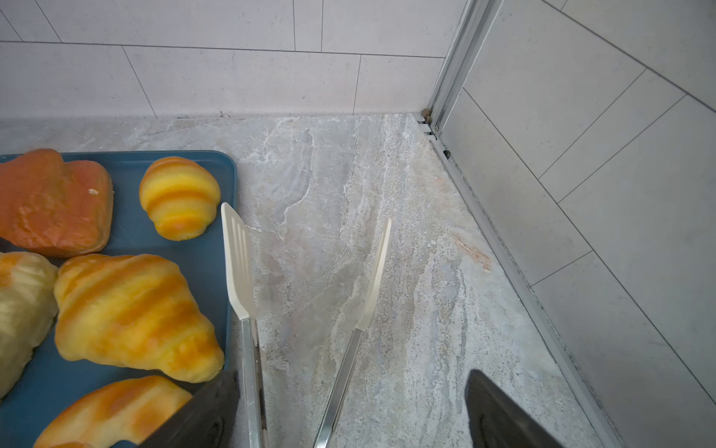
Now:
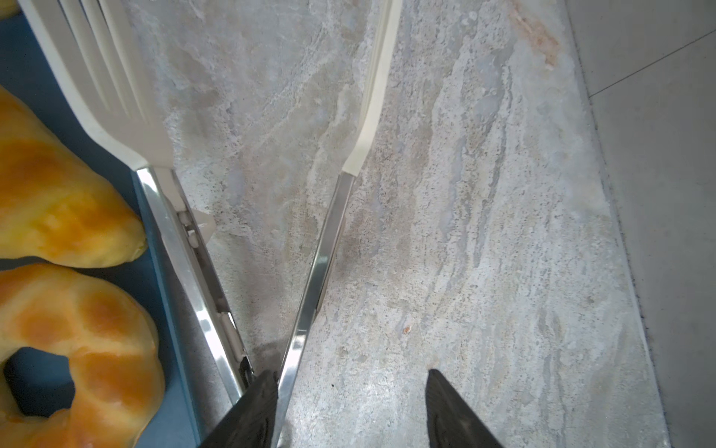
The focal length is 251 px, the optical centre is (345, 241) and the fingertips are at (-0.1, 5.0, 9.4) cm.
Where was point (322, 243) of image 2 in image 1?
[338, 380]
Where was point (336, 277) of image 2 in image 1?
[346, 411]
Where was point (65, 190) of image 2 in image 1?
[196, 328]
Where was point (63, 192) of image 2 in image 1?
[195, 329]
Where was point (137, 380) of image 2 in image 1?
out of view
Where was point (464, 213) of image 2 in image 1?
[443, 365]
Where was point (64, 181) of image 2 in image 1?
[197, 323]
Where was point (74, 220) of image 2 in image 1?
[194, 347]
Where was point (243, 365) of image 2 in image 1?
out of view
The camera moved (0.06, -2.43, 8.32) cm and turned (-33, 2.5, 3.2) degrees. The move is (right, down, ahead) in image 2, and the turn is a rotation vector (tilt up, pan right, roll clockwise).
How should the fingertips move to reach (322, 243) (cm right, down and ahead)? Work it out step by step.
Match in image 1: (338, 380)
Lens distortion: small, but non-square pixels can throw off triangulation
Depth ≈ 12.1 cm
Right of the camera = (x - centre x) × depth / focal length = (322 - 345) × 12.1 / 251 = -1.1 cm
Down from the camera = (y - centre y) × depth / focal length = (243 - 241) × 12.1 / 251 = 0.1 cm
From the fingertips = (right, down, depth) - fingertips = (-1.1, 0.1, 12.1) - (-0.1, 5.0, 9.4) = (-1.0, -4.9, 2.7) cm
Between the fingers? no
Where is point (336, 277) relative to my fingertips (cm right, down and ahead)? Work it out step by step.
Match in image 1: (346, 411)
Lens distortion: small, but non-square pixels can throw off triangulation
Depth ≈ 15.8 cm
Right of the camera ≈ -0.6 cm
Down from the camera ≈ 2.1 cm
From the fingertips = (right, down, depth) - fingertips = (-0.6, 2.1, 15.8) - (-0.1, 5.0, 9.4) = (-0.5, -2.9, 6.4) cm
Between the fingers? no
